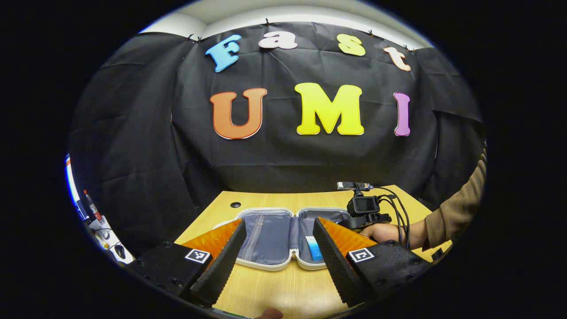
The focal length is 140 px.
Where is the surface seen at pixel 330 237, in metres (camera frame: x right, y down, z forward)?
(0.040, 0.073, 0.097)

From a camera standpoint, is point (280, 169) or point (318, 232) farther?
point (280, 169)

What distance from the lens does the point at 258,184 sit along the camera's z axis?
729 mm

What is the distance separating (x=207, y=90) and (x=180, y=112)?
0.20 meters

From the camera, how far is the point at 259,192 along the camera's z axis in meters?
0.74

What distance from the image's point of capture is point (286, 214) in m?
0.46

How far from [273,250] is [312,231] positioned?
0.543 feet

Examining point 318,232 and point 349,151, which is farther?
point 349,151

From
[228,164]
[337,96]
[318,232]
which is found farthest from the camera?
[228,164]

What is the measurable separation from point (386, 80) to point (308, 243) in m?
0.98

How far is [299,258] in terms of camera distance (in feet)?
0.83

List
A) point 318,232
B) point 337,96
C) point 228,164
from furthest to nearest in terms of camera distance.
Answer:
point 228,164 > point 337,96 > point 318,232

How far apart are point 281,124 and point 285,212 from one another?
17.44 inches

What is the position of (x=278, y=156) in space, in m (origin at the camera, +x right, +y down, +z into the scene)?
(-0.019, -0.024, 0.681)

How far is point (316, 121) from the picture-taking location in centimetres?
62.1

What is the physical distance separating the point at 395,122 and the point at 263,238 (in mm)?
877

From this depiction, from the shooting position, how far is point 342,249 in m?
0.08

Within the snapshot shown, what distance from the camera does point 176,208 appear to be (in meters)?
0.57

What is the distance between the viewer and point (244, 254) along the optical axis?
27.5 cm

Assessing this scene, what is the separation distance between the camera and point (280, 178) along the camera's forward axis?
712mm

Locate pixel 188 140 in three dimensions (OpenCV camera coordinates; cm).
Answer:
(-51.4, -12.6, 63.6)

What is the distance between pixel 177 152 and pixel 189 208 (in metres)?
0.37

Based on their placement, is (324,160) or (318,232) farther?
(324,160)
